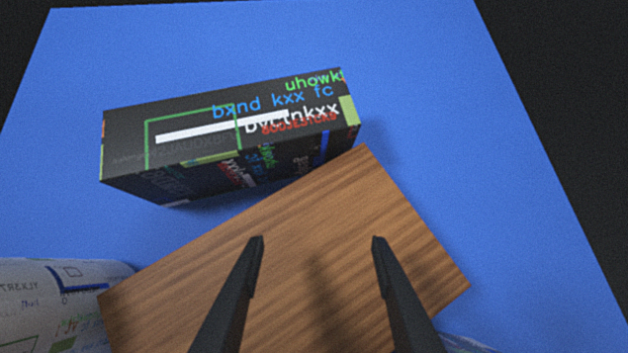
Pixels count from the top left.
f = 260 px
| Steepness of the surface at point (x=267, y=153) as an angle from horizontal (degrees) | 90 |
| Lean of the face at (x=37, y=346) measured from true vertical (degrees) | 0 |
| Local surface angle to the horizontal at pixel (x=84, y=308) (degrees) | 90 |
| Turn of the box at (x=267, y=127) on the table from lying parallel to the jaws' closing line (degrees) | 15 |
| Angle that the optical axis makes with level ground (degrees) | 72 |
